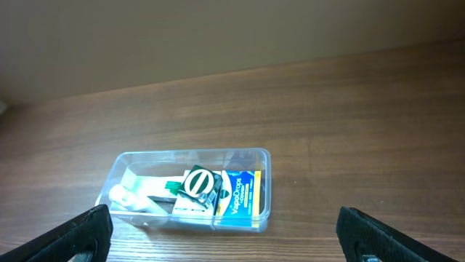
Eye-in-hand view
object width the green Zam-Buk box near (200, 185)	68 mm
